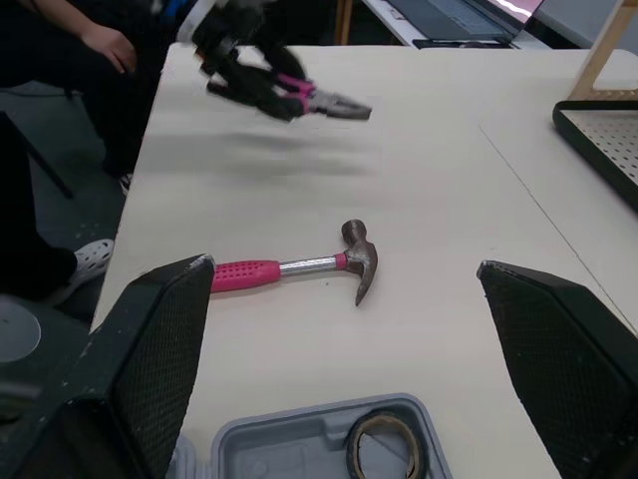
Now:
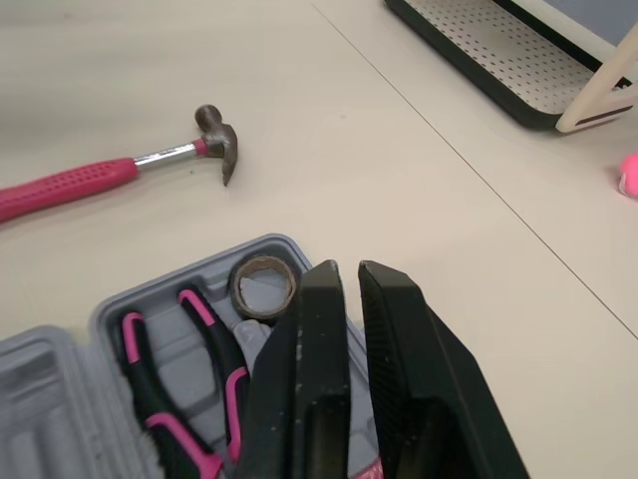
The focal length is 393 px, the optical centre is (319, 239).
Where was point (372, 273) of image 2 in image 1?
on the gripper
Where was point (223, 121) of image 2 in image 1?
[367, 239]
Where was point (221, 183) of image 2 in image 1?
[353, 302]
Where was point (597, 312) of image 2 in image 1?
out of view
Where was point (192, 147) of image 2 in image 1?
[334, 260]
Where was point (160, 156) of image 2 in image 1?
[304, 264]
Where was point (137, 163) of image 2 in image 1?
[281, 267]
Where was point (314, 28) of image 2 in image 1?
[472, 145]
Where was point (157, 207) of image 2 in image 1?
[285, 314]
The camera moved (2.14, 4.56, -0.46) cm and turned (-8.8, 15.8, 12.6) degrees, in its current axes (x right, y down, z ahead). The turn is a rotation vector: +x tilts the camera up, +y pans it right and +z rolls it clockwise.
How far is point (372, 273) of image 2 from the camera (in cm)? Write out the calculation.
In image 1: it moves with the camera, so can't triangulate
Estimated depth: about 8.4 cm
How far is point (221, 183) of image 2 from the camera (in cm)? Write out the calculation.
In image 1: (353, 302)
Lens distortion: small
With the camera's turn undone = (353, 302) rotated by (8.8, -15.8, -12.6) degrees = (251, 245)
Parallax in y = 245 - 183 = 62 px
Pixels from centre = 245 - 239 = 6 px
Depth = (focal length * move down - pixels from centre * move ahead) / parallax = (393 * 4.56 - 6 * (-0.46)) / 62 = (1792.08 - (-2.76)) / 62 = 1794.84 / 62 = 28.9 cm
